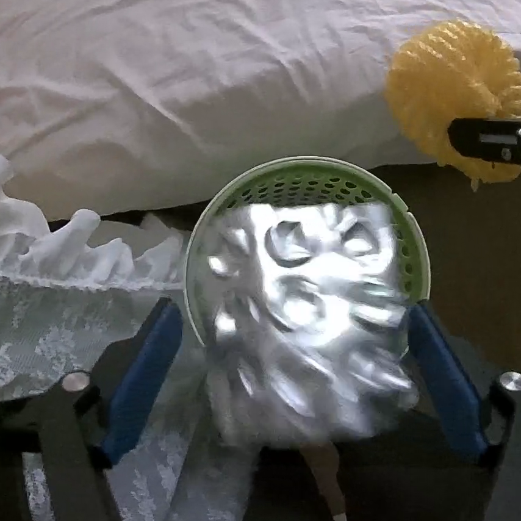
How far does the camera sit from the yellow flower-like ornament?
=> I'd say 138 mm.
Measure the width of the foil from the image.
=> Just about 59 mm.
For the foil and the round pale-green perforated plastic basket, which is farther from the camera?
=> The round pale-green perforated plastic basket is the more distant one.
